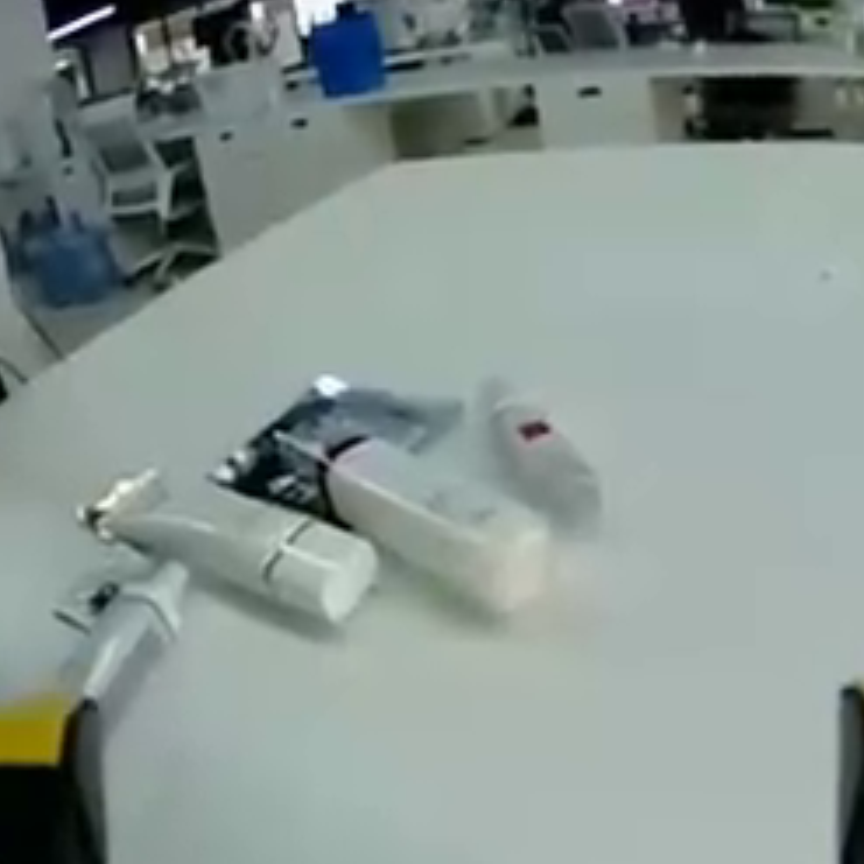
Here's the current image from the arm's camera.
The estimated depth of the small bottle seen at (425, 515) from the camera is 31.7cm.
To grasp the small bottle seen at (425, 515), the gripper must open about 4.4cm.
